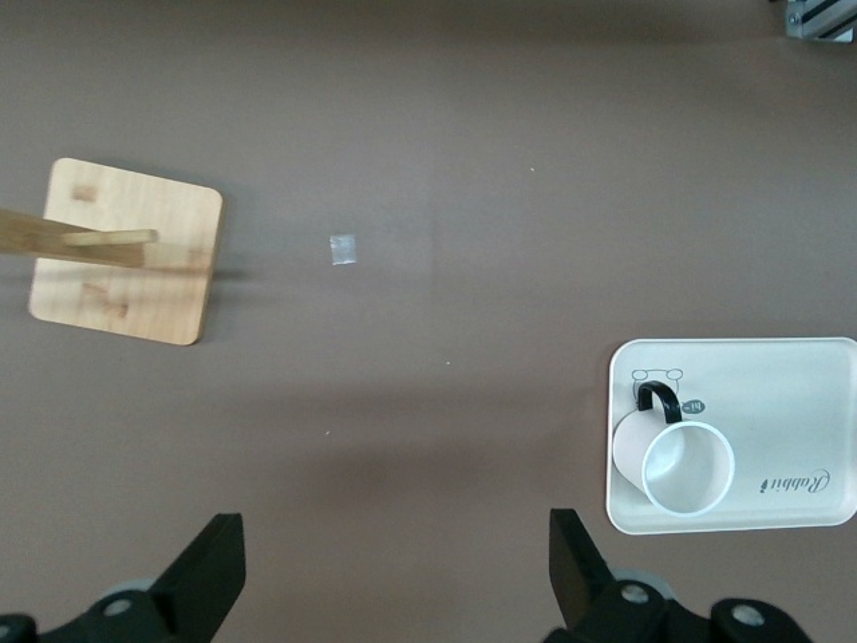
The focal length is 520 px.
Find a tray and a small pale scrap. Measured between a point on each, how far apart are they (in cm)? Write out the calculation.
Tray: at (778, 395), depth ≈ 58.8 cm
Small pale scrap: at (343, 251), depth ≈ 53.4 cm
Difference across the image ≈ 51.2 cm
Depth difference = 58.8 − 53.4 = 5.4 cm
Distance = √(difference across the image² + depth difference²) = √(51.2² + 5.4²) = 51.5 cm
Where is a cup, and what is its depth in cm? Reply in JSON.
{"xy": [679, 461], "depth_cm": 55.9}
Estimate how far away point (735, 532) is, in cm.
59.3
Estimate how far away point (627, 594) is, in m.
0.104
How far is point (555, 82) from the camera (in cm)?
54.5
